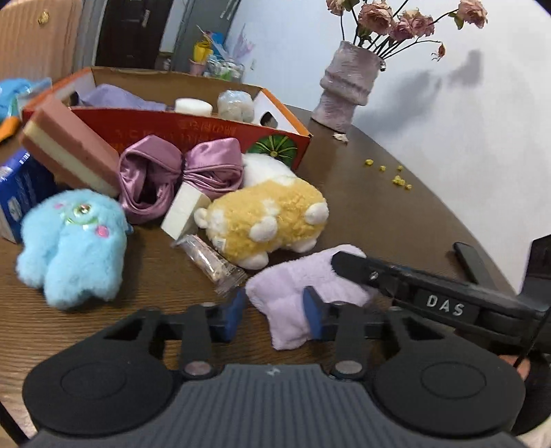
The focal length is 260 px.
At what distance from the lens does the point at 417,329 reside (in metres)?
0.078

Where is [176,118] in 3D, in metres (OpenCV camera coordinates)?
(-0.089, -0.101, 0.204)

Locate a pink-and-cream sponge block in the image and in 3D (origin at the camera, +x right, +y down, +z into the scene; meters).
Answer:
[69,145], at (-0.138, -0.057, 0.125)

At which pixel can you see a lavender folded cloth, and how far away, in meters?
(117, 101), 0.290 meters

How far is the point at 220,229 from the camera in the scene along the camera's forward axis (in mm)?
173

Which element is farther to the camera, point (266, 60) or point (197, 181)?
point (266, 60)

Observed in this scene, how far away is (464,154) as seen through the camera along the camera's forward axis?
0.489 metres

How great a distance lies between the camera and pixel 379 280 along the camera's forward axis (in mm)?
140

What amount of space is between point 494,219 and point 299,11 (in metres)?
1.439

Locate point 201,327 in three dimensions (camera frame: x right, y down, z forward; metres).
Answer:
(-0.025, 0.033, 0.081)

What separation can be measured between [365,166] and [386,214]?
0.166m

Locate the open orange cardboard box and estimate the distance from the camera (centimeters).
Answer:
(207,133), 23.0 centimeters

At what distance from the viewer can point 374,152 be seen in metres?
0.609

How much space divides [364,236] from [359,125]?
66.2cm

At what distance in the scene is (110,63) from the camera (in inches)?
116.50

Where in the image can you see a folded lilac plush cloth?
[299,296]

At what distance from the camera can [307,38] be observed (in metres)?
1.056

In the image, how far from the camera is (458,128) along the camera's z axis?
0.490 meters

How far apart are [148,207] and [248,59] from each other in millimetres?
1990

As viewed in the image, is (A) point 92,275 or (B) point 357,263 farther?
(B) point 357,263

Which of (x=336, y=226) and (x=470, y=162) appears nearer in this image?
(x=336, y=226)

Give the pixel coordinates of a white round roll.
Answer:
(193, 106)

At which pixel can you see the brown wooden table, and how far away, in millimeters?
(379, 221), 335 millimeters
